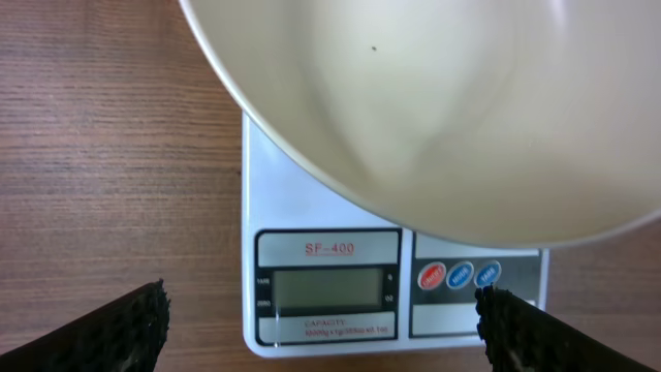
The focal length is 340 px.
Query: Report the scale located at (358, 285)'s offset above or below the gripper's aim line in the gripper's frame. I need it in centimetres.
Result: down 3.8 centimeters
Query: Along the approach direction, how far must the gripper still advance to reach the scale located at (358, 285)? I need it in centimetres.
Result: around 5.0 centimeters
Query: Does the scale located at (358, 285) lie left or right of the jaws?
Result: right
